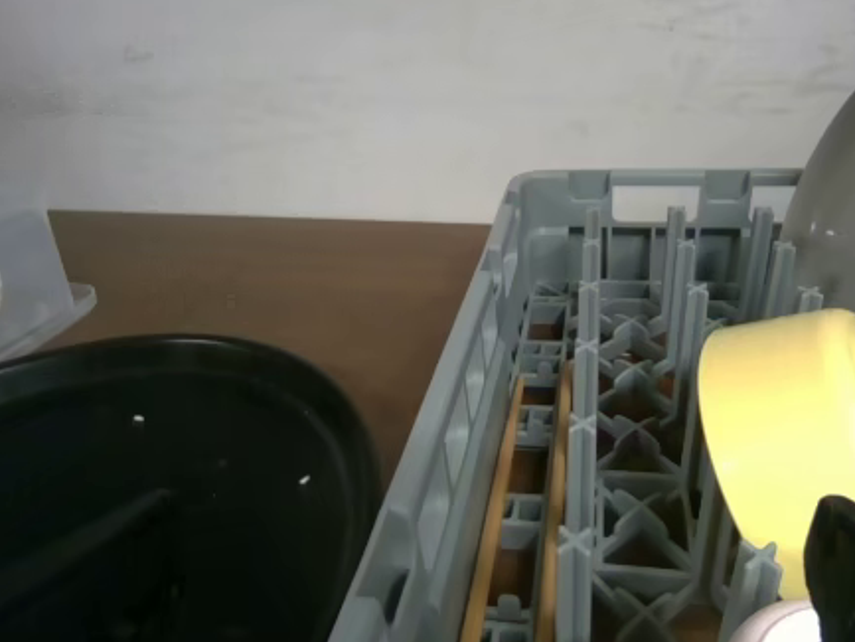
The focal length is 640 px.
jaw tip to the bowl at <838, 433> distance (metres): 0.145
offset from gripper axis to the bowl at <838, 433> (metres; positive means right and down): 0.104, 0.050
